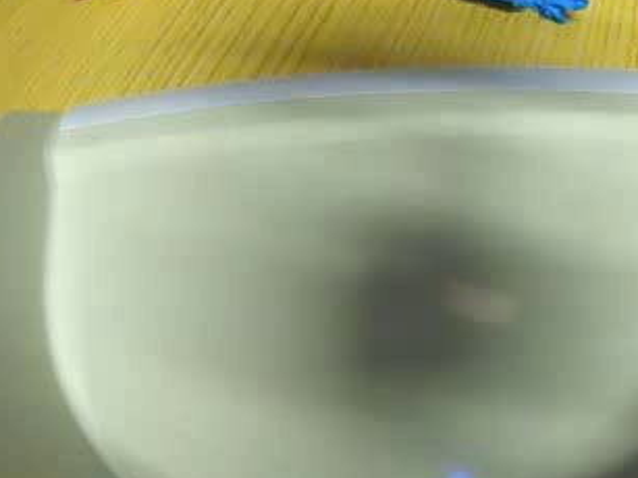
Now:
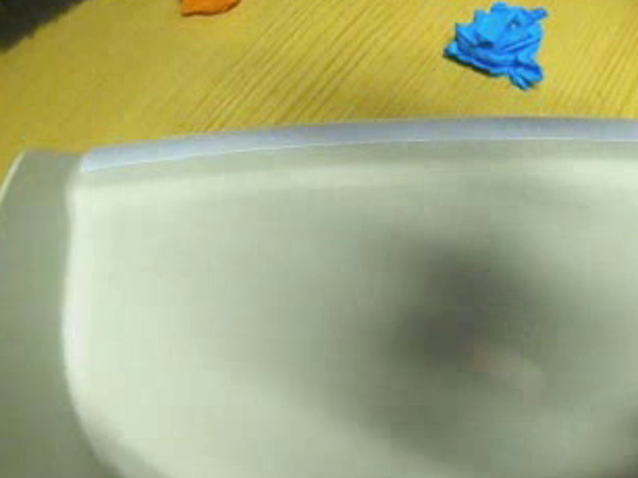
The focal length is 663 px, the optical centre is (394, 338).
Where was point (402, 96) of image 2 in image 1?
[394, 42]
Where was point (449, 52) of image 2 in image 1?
out of view
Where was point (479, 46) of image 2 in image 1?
out of view
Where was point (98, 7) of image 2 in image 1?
out of view
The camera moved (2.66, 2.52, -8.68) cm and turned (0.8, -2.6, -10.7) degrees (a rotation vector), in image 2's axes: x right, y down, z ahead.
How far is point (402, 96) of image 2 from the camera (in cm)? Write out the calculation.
Same point in image 1: (394, 42)
Lens distortion: too large to triangulate
Depth by eye ≈ 27.6 cm
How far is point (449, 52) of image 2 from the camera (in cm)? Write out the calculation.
Same point in image 1: out of view, so can't triangulate
Depth by eye ≈ 28.0 cm
